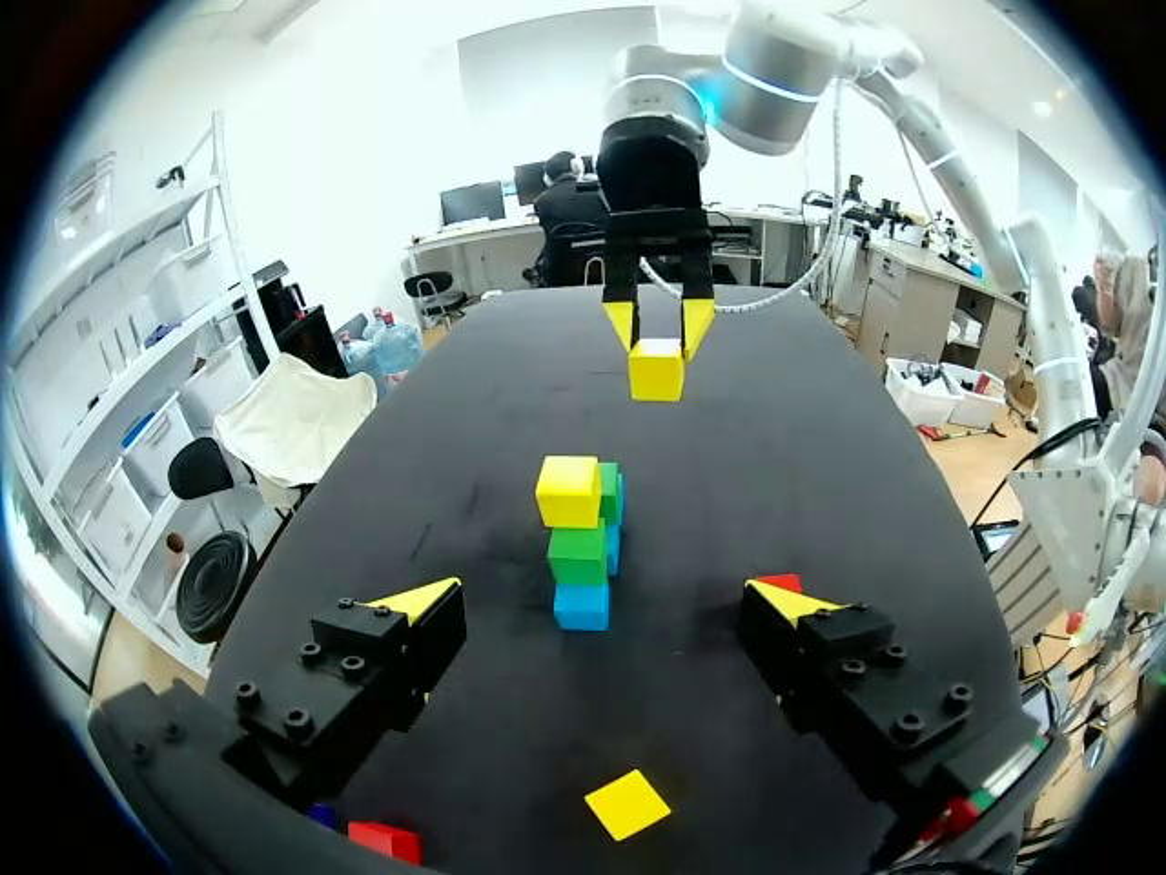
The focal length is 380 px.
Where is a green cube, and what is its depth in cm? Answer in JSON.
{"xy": [576, 555], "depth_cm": 20.6}
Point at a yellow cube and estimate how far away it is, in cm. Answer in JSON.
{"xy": [569, 478], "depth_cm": 21.0}
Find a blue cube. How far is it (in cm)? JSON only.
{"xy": [580, 606], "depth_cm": 21.0}
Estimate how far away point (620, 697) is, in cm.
19.2
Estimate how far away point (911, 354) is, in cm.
147.3
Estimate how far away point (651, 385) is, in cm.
23.1
